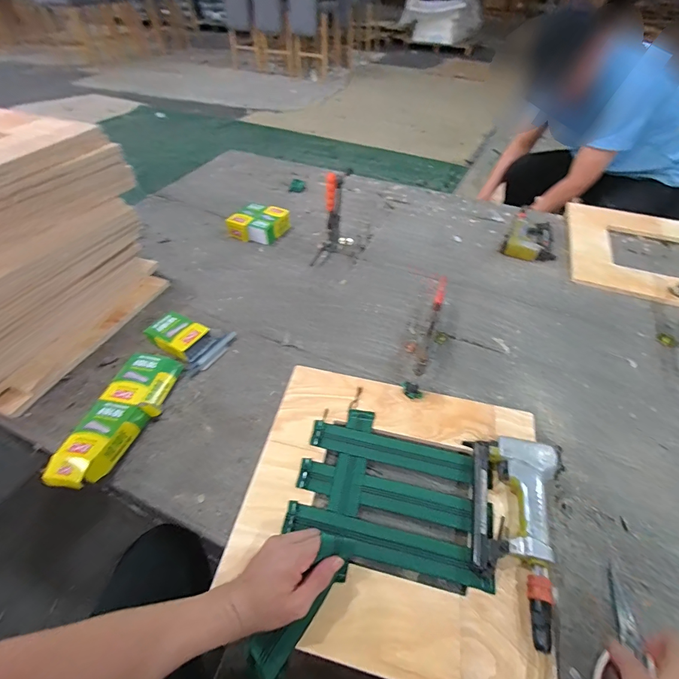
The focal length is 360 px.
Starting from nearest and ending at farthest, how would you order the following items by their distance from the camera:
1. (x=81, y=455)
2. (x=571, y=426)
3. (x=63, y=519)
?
(x=81, y=455) → (x=571, y=426) → (x=63, y=519)

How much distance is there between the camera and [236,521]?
1.713ft

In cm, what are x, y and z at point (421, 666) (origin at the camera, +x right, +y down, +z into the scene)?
(9.4, 37.4, 41.9)

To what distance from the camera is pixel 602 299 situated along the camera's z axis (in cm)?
87.8

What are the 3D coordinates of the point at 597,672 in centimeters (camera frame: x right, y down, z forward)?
(29.8, 38.3, 42.1)

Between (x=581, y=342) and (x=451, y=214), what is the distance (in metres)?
0.57

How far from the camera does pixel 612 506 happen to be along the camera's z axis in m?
0.55

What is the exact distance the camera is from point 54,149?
61.2cm

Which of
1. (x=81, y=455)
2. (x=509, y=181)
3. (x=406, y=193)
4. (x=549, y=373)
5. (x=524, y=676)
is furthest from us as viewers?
(x=509, y=181)

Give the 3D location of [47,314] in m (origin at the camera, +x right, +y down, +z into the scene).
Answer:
(-0.536, -0.047, 0.670)

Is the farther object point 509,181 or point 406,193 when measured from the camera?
point 509,181

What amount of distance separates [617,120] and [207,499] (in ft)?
4.81

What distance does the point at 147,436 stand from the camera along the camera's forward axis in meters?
0.62

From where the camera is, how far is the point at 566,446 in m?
0.61

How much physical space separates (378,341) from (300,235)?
45.0 cm

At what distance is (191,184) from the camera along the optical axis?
129.0 centimetres

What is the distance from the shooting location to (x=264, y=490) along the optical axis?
0.55 meters

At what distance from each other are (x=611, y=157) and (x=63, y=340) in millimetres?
1544

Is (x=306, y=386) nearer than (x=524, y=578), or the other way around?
(x=524, y=578)

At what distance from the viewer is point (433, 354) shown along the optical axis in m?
0.75

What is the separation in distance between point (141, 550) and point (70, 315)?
18.07 inches

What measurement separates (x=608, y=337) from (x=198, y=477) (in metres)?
0.87

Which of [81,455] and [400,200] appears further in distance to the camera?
[400,200]
